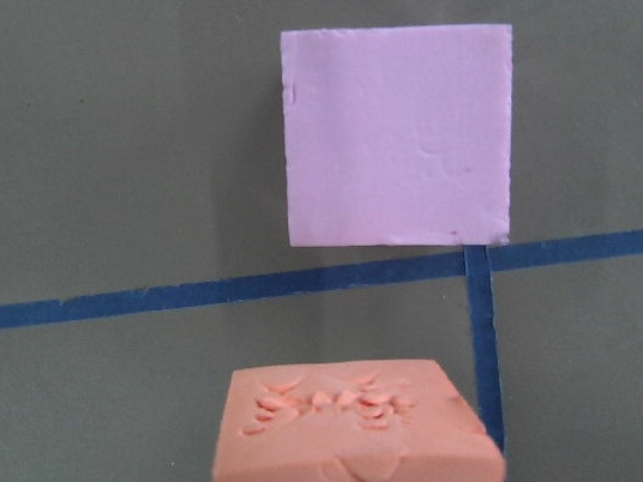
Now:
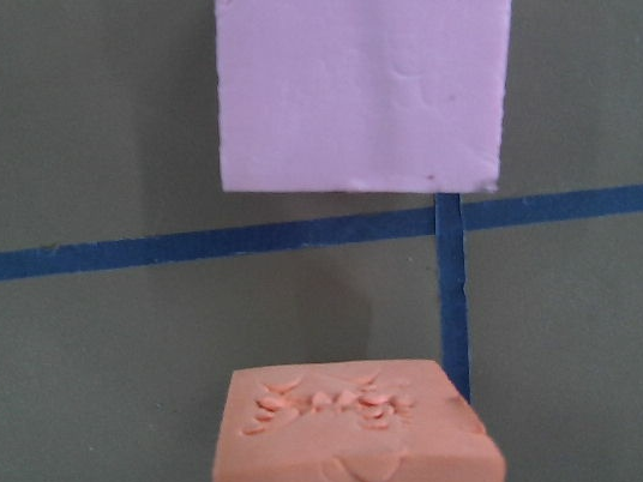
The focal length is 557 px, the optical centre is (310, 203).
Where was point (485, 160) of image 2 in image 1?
[498, 218]
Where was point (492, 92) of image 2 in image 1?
[500, 165]
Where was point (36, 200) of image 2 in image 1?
[131, 251]
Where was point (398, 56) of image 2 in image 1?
[424, 140]
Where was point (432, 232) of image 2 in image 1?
[462, 273]
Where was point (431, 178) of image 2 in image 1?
[454, 233]
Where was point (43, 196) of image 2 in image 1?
[137, 247]
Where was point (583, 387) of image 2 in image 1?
[606, 412]
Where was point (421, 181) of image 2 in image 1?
[447, 236]
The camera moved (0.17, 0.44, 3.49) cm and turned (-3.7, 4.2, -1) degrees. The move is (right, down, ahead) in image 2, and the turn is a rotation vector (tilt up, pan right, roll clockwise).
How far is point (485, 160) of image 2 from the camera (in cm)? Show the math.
In image 1: (498, 218)
Lens distortion: small
Without the rotation = (498, 218) rotated by (3.7, -4.2, 1) degrees = (454, 185)
Parallax in x = 454 - 485 = -31 px
Pixels from centre = 454 - 310 = 144 px
Depth = (focal length · move right - pixels from centre · move ahead) / parallax = (557 · 0.17 - 144 · 3.49) / (-31) = (94.69 - 502.56) / (-31) = -407.87 / (-31) = 13.2 cm
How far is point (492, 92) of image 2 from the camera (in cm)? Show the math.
In image 1: (500, 165)
Lens distortion: small
Without the rotation = (500, 165) rotated by (3.7, -4.2, 1) degrees = (457, 133)
Parallax in y = 133 - 92 = 41 px
Pixels from centre = 133 - 203 = -70 px
Depth = (focal length · move down - pixels from centre · move ahead) / parallax = (557 · 0.44 - (-70) · 3.49) / 41 = (245.08 - (-244.3)) / 41 = 489.38 / 41 = 11.9 cm
